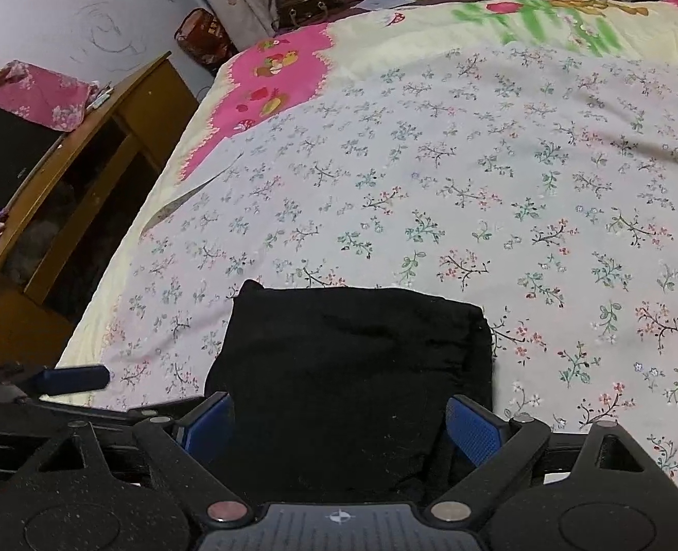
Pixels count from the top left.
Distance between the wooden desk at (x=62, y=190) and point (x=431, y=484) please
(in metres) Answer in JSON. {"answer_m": 1.127}
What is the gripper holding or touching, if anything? The open gripper is positioned around a folded black cloth, but it doesn't clearly grip it.
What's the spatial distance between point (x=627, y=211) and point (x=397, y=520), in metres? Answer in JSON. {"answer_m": 0.425}
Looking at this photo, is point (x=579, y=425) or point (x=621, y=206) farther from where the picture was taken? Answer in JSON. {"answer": "point (x=621, y=206)"}
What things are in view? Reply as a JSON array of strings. ["folded black cloth", "floral sheet", "yellow and pink patterned bedding", "wooden furniture", "pink floral cloth", "reddish-brown bag", "wall with scribbles", "gripper"]
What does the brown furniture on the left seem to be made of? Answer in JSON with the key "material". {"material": "wood"}
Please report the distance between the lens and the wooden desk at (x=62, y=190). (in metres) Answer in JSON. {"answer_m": 0.855}
